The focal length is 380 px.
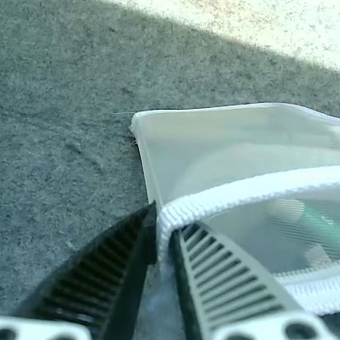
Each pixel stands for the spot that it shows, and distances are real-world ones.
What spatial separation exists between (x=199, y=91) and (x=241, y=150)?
6.3cm

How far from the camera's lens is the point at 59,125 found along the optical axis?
30.5 centimetres

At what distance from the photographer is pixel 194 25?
31.9cm

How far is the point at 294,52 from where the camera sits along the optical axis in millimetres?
319

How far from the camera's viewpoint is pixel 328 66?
31.8cm

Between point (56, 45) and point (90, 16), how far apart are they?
0.038m

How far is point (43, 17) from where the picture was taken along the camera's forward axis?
0.315 metres

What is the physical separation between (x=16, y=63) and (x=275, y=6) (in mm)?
223

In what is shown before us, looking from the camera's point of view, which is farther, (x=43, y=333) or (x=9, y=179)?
(x=9, y=179)

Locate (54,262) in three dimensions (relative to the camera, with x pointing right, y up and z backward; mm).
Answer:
(-89, -71, -292)

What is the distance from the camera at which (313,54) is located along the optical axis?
0.319 meters

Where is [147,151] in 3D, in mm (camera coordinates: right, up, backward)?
(-18, 14, -298)

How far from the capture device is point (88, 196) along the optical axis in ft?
0.980

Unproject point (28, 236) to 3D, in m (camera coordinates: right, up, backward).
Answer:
(-0.109, -0.051, -0.294)

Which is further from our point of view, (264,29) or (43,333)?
(264,29)

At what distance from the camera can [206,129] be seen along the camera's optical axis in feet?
0.972

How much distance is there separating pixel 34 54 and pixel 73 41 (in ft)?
0.109

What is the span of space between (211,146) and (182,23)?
0.365 ft

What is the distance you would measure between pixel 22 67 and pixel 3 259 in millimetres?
154

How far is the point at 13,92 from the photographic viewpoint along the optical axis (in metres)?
0.307
